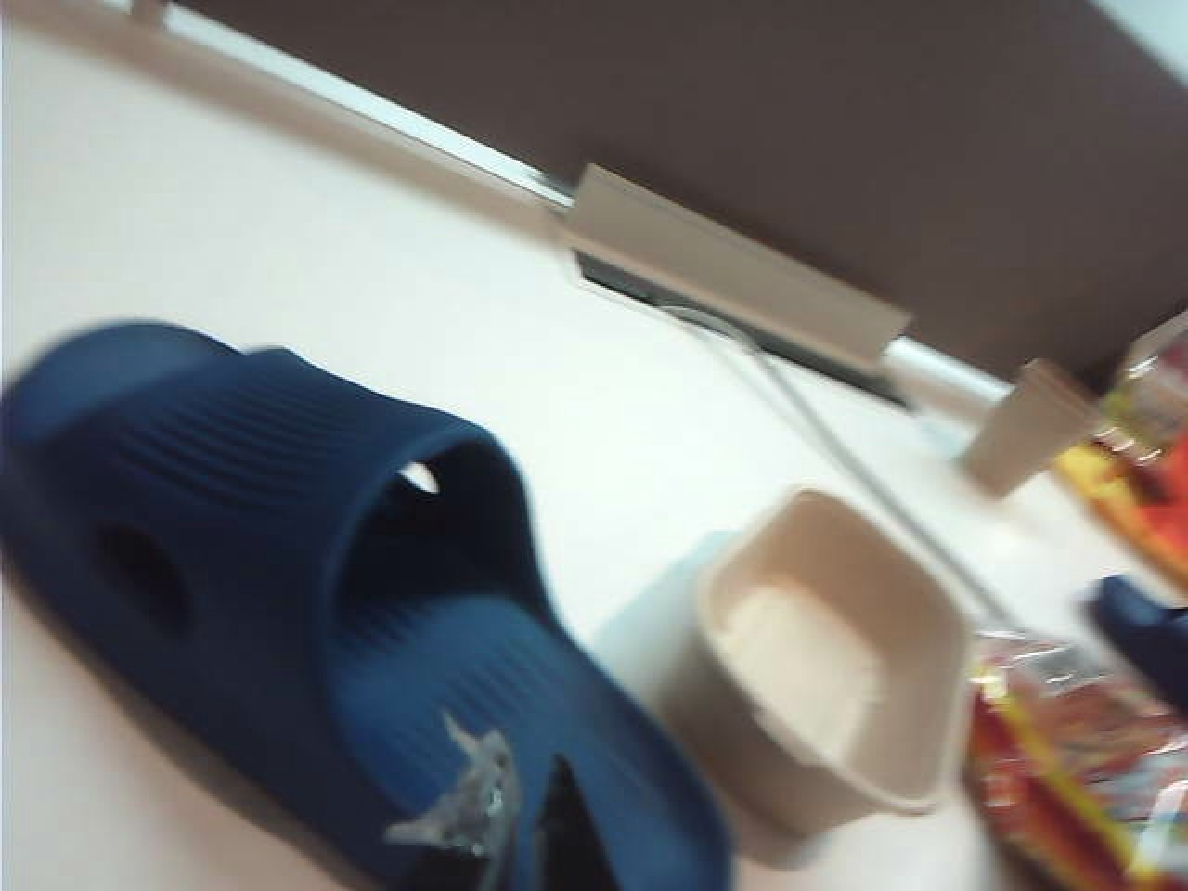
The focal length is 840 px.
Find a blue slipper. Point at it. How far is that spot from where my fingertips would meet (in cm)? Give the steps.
Where the fingertips would meet: pixel (527, 785), depth ≈ 9.5 cm
Blue slipper: pixel (257, 576), depth ≈ 20.3 cm
Forward = object depth - fingertip depth = 20.3 - 9.5 = 10.8 cm
Right of the fingertips ≈ -7.5 cm
Down from the fingertips ≈ -0.7 cm
Straight-line distance = sqrt(forward^2 + right^2 + down^2) = sqrt(10.8^2 + (-7.5)^2 + (-0.7)^2) = 13.2 cm
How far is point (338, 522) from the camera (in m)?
0.208
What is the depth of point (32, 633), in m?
0.220
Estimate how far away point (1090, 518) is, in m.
0.824
